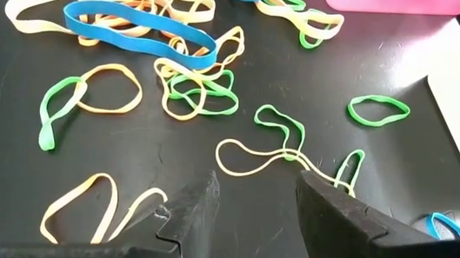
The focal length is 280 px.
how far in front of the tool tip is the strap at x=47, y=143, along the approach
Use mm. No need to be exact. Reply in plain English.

Roughly 120 millimeters.

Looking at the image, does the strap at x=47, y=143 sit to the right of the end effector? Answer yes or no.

no

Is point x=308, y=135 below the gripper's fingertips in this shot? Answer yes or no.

No.

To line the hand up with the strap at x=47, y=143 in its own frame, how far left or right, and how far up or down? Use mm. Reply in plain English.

Move the gripper 165 millimeters to the left and 32 millimeters down.

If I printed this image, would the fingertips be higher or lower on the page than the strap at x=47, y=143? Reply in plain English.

The fingertips are lower in the image.

